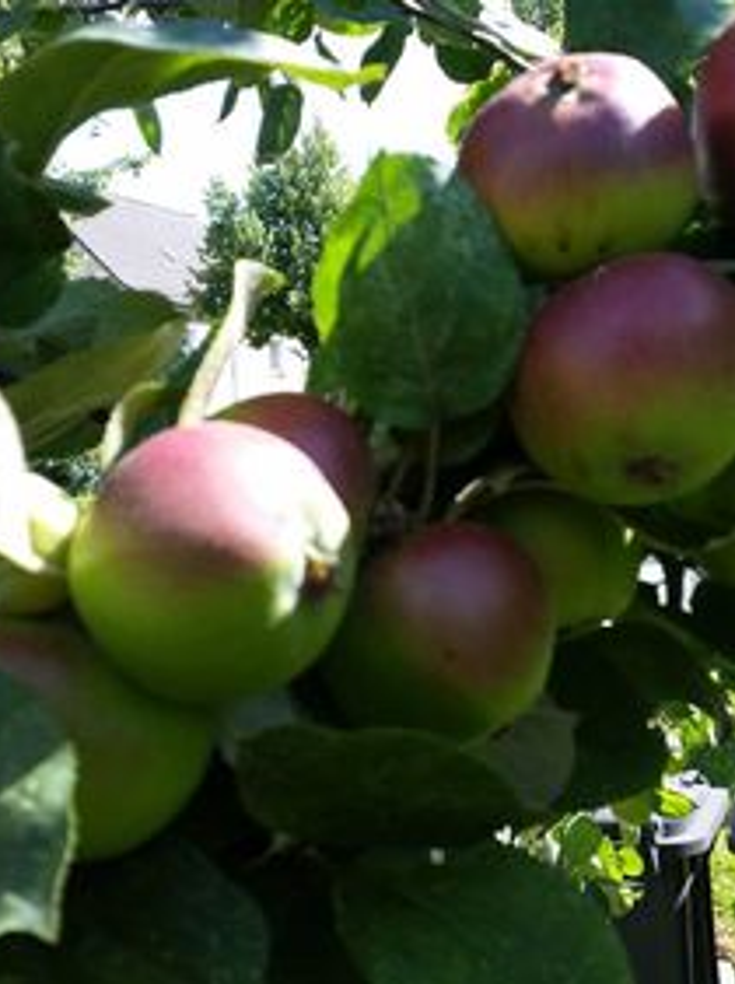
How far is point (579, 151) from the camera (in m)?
0.518
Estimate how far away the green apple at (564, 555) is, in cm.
54.2
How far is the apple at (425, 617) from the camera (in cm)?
48.0
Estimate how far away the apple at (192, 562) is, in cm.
42.6
